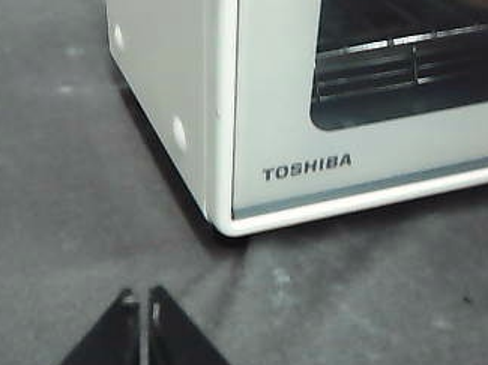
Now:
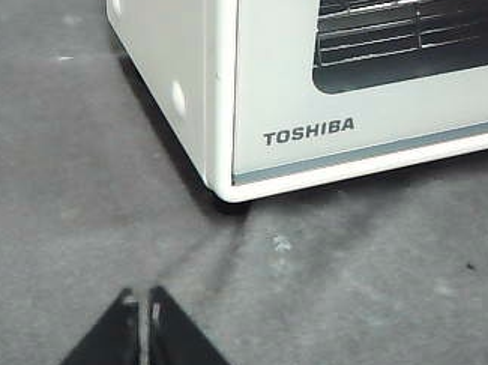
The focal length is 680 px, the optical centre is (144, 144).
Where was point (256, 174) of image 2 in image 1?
[255, 209]
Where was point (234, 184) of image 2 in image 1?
[234, 218]
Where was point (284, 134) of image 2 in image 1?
[283, 169]
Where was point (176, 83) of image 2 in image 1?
[177, 118]
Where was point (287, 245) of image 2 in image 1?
[286, 278]
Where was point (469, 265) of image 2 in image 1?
[466, 298]
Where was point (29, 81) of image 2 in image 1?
[32, 113]
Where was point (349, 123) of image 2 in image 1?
[346, 159]
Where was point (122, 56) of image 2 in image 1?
[123, 88]
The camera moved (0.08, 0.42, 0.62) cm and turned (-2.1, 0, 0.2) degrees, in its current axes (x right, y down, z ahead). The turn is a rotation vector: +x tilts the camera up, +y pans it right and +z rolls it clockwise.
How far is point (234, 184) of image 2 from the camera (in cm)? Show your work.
In image 1: (234, 218)
Lens distortion: small
With the camera's turn undone = (234, 218) rotated by (2.1, 0, -0.2) degrees = (234, 193)
Shift in y = 193 - 184 = 9 px, too small to triangulate
Depth by eye ~ 29.1 cm
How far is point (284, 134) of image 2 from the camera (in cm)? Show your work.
In image 1: (283, 169)
Lens distortion: small
With the camera's turn undone = (283, 169) rotated by (2.1, 0, -0.2) degrees = (283, 144)
Shift in y = 144 - 134 = 10 px
Pixels from centre = 144 - 144 = 0 px
Depth = (focal length * move down - pixels from centre * move ahead) / shift = (680 * 0.42 - 0 * 0.62) / 10 = (285.6 - 0) / 10 = 285.6 / 10 = 28.6 cm
